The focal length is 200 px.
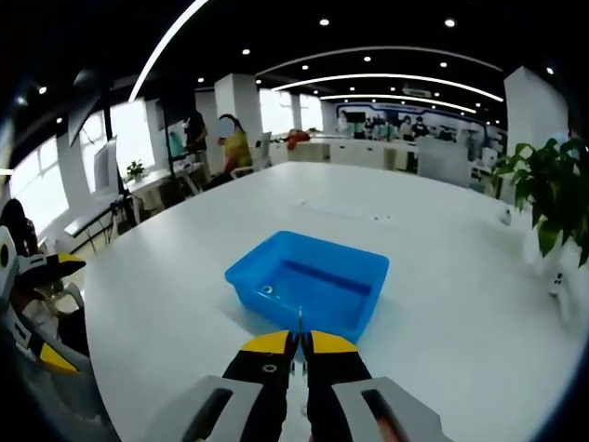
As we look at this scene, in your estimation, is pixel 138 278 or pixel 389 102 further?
pixel 389 102

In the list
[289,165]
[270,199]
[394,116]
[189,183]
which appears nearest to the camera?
[270,199]

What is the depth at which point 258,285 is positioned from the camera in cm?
25.9

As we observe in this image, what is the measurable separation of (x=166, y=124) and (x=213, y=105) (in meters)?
3.496

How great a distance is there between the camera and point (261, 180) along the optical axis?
82.0 centimetres

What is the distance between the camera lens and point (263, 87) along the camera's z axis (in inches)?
182.87

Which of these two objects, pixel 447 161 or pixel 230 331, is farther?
pixel 447 161

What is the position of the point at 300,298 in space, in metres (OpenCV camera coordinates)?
(0.007, 0.099, 0.239)

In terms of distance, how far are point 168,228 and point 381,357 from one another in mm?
573

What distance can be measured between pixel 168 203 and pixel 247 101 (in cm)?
273.5

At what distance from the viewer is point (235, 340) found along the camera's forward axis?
18.8cm

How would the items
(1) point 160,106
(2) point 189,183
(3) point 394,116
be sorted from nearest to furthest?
(1) point 160,106, (2) point 189,183, (3) point 394,116

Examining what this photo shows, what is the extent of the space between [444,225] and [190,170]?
2.279 m

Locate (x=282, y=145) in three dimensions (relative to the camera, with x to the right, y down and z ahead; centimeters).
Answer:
(-19.7, -122.8, 303.5)

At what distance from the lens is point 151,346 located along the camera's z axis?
16.4 centimetres

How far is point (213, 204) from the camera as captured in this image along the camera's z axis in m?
0.613

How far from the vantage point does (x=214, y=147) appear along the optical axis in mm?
4385

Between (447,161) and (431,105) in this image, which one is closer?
(447,161)

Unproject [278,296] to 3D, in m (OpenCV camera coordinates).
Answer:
(-0.021, 0.098, 0.244)

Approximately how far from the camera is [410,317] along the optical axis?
7.40 inches

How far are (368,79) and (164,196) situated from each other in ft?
18.046

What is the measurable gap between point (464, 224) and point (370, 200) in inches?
11.07

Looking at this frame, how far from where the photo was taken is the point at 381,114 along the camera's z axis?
15.758 feet
